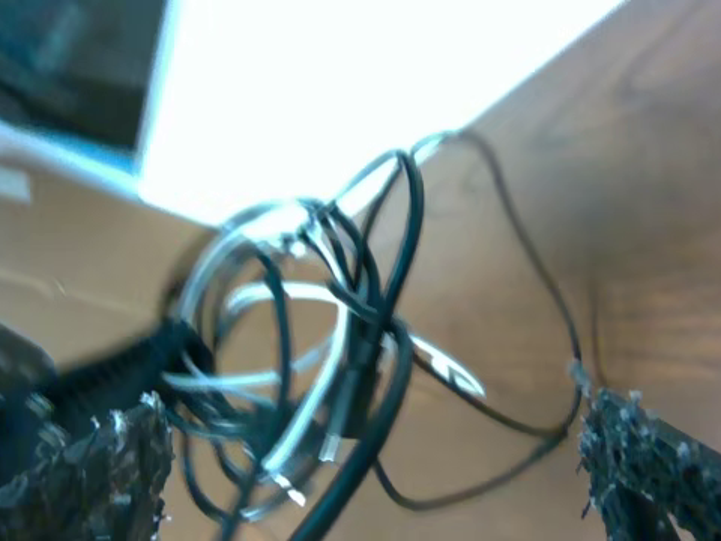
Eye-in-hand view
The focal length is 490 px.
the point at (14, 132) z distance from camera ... 904 millimetres.
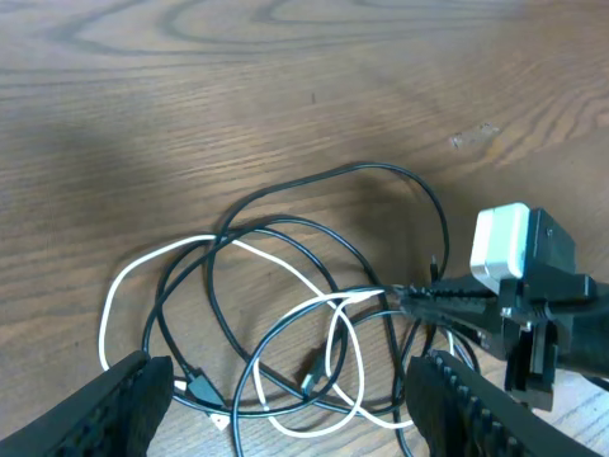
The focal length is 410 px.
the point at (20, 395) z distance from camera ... 254 millimetres.
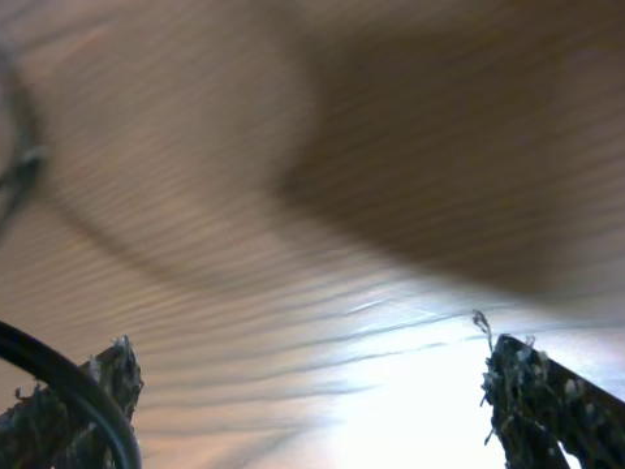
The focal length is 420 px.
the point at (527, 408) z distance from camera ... 84 millimetres.
